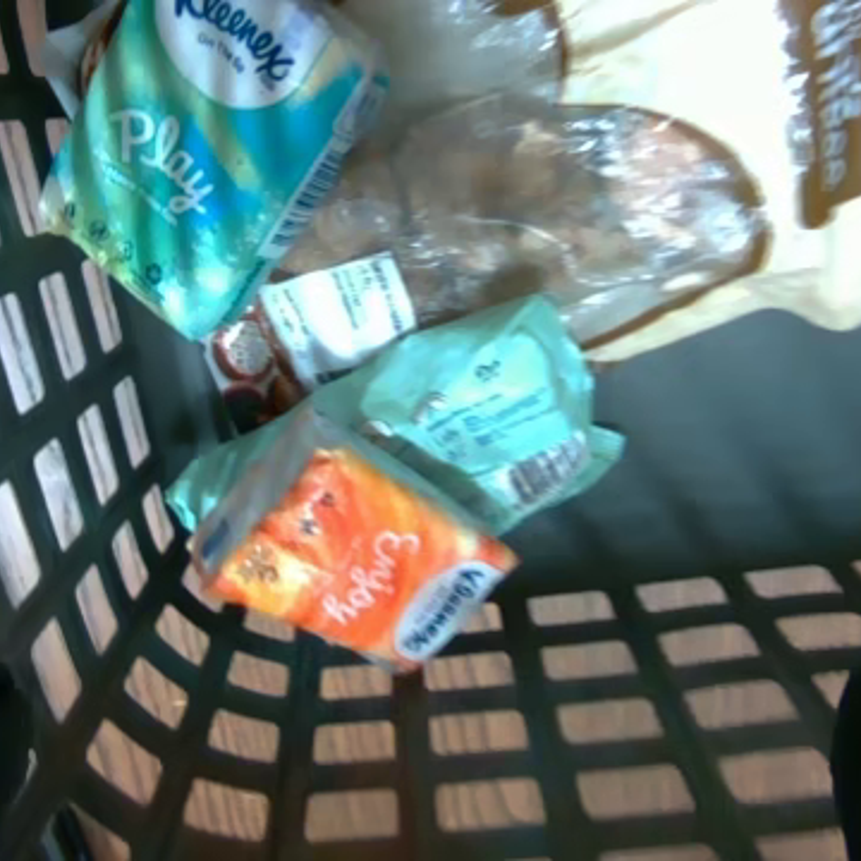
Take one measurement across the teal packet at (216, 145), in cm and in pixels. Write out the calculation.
Actual size ≈ 5.5 cm
Endpoints: (99, 64), (311, 211)
Size in the image = √((311 - 99)² + (211 - 64)²) = 258 px
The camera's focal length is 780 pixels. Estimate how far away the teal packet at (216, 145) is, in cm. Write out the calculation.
Distance from the camera = focal length · actual size / size in the image = 780 · 5.5 / 258 = 16.6 cm
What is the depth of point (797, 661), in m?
0.225
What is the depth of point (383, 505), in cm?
19.5
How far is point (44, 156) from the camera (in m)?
0.188
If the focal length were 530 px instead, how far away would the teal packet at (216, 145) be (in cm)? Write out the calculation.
Distance from the camera = focal length · actual size / size in the image = 530 · 5.5 / 258 = 11.3 cm
